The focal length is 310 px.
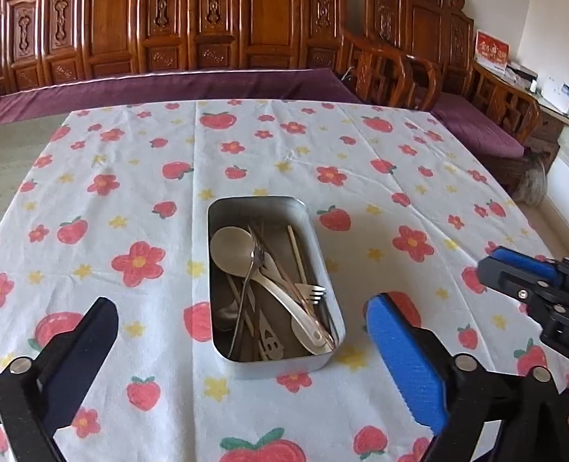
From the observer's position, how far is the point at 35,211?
15.15 inches

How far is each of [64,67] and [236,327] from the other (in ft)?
4.68

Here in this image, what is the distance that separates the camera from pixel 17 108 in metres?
0.85

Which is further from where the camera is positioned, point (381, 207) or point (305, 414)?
point (381, 207)

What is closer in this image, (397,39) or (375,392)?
(375,392)

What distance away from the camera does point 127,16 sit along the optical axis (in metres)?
0.98

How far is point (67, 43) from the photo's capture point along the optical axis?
0.96m

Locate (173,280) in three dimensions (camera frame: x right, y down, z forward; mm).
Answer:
(-130, 60, 352)

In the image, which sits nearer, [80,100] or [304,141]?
[304,141]

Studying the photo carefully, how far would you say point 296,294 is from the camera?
347 millimetres

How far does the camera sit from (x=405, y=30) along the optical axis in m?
1.23

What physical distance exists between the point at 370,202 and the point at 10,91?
1.64 metres

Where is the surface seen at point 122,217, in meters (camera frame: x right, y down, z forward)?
(-0.231, -0.017, 0.406)

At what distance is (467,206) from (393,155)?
190mm

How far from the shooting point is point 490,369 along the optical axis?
0.31 meters

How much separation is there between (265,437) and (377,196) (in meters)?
0.40

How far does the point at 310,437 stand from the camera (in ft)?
0.83
